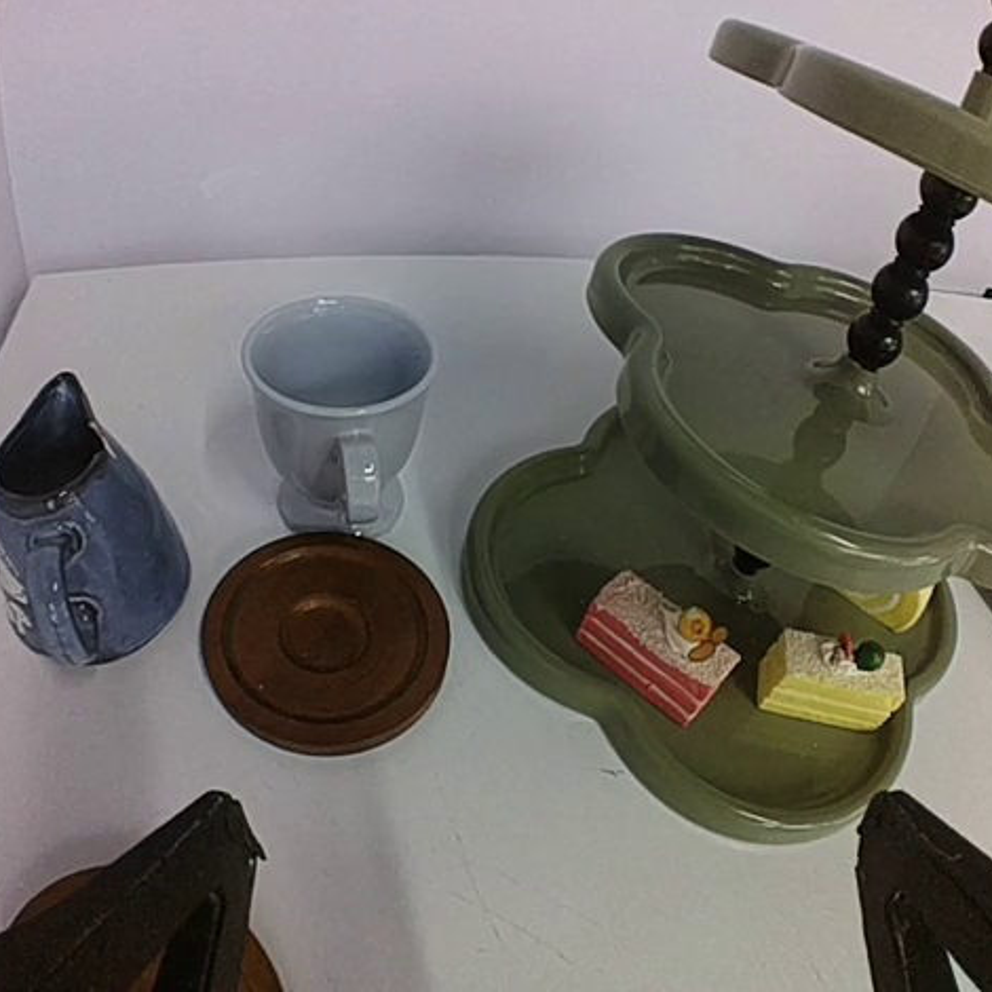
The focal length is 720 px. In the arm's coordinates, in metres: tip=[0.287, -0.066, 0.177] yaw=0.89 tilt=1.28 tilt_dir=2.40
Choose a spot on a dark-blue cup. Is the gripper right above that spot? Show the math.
Dark-blue cup: at (85, 539)
Spot straight below the gripper: (453, 980)
Error right in the picture: about -0.161 m
Error up in the picture: about 0.119 m
Picture right, in the arm's axes = (cos(yaw), sin(yaw)) = (cos(0.89), sin(0.89)) = (0.629, 0.777)
Picture up, in the arm's axes = (-sin(yaw), cos(yaw)) = (-0.777, 0.629)
Move = error right * picture right + error up * picture up = -0.161 * (0.629, 0.777) + 0.119 * (-0.777, 0.629) = (-0.194, -0.050) m
New position = tip + move = (0.287, -0.066) + (-0.194, -0.050) = (0.093, -0.116) m
Distance to move = sqrt((-0.194)^2 + (-0.050)^2) = 0.200 m
Lined up (within 0.02 m)? 0.200 >= 0.02, so no
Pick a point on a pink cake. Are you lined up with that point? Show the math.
Pink cake: at (634, 627)
Spot straight below the gripper: (453, 980)
Error right in the picture: about 0.061 m
Error up in the picture: about 0.144 m
Picture right, in the arm's axes = (cos(yaw), sin(yaw)) = (cos(0.89), sin(0.89)) = (0.629, 0.777)
Picture up, in the arm's axes = (-sin(yaw), cos(yaw)) = (-0.777, 0.629)
Move = error right * picture right + error up * picture up = 0.061 * (0.629, 0.777) + 0.144 * (-0.777, 0.629) = (-0.074, 0.138) m
New position = tip + move = (0.287, -0.066) + (-0.074, 0.138) = (0.213, 0.072) m
Distance to move = sqrt((-0.074)^2 + 0.138^2) = 0.157 m
Lined up (within 0.02 m)? 0.157 >= 0.02, so no
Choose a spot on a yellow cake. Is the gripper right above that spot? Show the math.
Yellow cake: at (813, 680)
Spot straight below the gripper: (453, 980)
Error right in the picture: about 0.147 m
Error up in the picture: about 0.127 m
Picture right, in the arm's axes = (cos(yaw), sin(yaw)) = (cos(0.89), sin(0.89)) = (0.629, 0.777)
Picture up, in the arm's axes = (-sin(yaw), cos(yaw)) = (-0.777, 0.629)
Move = error right * picture right + error up * picture up = 0.147 * (0.629, 0.777) + 0.127 * (-0.777, 0.629) = (-0.006, 0.194) m
New position = tip + move = (0.287, -0.066) + (-0.006, 0.194) = (0.281, 0.128) m
Distance to move = sqrt((-0.006)^2 + 0.194^2) = 0.194 m
Lined up (within 0.02 m)? 0.194 >= 0.02, so no
